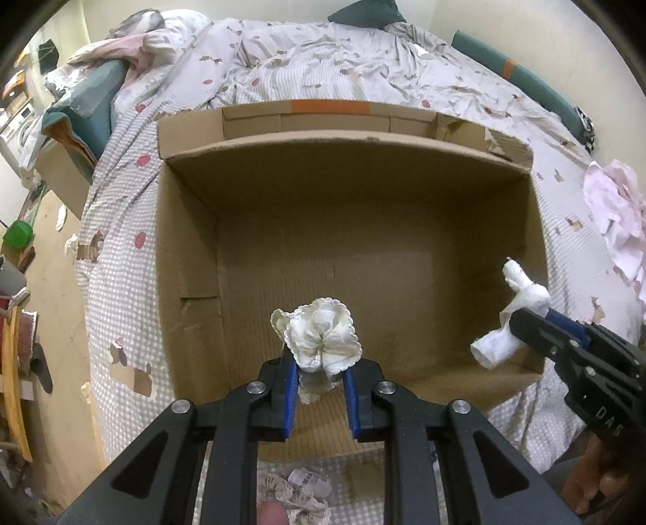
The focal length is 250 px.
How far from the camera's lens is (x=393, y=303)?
22.9 centimetres

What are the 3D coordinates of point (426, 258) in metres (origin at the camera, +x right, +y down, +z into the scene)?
(0.109, -0.017, 0.237)

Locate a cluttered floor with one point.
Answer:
[53,291]

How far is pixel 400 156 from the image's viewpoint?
0.472 feet

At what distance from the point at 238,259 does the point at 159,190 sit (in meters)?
0.11

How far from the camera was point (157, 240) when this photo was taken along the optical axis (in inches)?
4.45

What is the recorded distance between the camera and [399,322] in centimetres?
22.7

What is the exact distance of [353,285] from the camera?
0.23 metres

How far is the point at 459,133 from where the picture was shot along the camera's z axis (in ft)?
0.78

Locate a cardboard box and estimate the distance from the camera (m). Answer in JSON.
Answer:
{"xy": [190, 250], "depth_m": 0.154}

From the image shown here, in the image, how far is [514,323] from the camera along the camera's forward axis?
0.12 m

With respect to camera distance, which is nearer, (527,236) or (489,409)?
(489,409)

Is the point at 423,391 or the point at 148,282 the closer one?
the point at 423,391

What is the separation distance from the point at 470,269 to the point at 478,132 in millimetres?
159

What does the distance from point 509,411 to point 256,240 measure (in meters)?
0.33

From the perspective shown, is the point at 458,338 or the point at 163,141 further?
the point at 458,338

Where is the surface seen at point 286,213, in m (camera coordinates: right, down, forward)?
(-0.032, -0.057, 0.225)

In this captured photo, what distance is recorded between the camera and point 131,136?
29.0cm

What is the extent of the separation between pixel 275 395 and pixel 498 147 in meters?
0.28

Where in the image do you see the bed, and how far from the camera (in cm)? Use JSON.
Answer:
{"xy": [323, 65], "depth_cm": 52.9}

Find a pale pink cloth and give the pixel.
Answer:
(618, 214)
